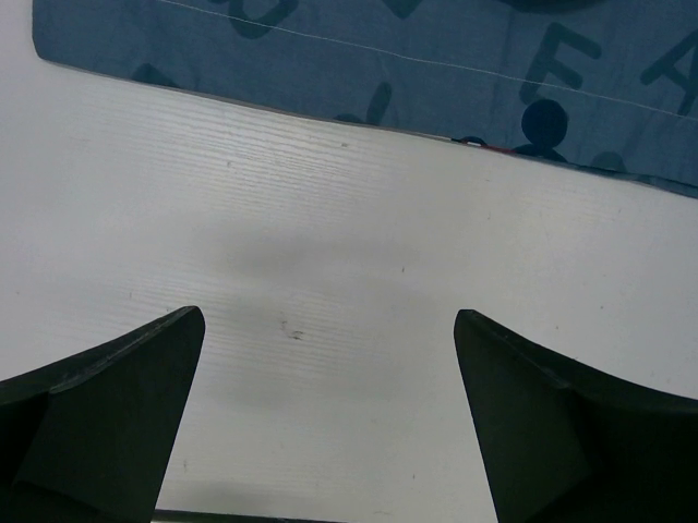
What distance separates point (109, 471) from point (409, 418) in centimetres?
24.7

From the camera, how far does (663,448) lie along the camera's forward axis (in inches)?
2.08

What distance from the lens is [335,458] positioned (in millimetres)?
304

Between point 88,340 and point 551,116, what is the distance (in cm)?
34.1

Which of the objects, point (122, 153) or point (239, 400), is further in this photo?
point (239, 400)

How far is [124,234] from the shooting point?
26.1cm

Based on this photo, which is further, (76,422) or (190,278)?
(190,278)

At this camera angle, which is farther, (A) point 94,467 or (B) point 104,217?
(B) point 104,217

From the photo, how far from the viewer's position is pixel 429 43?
273 mm

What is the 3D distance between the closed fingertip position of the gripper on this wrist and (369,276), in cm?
14.2

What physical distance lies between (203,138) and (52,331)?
15.3 cm

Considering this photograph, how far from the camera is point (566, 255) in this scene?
311mm

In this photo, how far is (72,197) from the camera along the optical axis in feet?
0.834

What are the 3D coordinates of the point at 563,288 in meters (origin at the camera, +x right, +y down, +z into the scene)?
(0.162, 0.015, 0.314)

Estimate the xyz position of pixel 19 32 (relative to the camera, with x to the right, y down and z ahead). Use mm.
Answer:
(-184, -133, 238)

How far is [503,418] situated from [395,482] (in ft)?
0.792

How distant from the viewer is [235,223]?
271 millimetres

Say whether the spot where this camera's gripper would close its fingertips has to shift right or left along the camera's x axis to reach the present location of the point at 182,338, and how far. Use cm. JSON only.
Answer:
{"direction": "left", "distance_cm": 4.5}

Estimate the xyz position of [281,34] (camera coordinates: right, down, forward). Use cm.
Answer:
(-3.8, -14.3, 25.8)

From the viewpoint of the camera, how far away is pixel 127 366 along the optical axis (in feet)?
0.323

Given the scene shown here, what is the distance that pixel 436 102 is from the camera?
0.914 ft

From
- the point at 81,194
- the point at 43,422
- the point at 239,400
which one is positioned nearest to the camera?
the point at 43,422

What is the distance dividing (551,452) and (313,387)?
0.226m

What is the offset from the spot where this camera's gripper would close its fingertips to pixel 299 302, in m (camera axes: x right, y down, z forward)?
(-0.025, 0.006, 0.135)

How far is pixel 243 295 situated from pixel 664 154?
0.318 metres

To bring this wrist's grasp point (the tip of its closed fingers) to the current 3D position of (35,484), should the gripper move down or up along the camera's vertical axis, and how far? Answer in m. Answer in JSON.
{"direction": "down", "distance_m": 0.019}

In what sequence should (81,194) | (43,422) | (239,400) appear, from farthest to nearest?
(239,400) → (81,194) → (43,422)
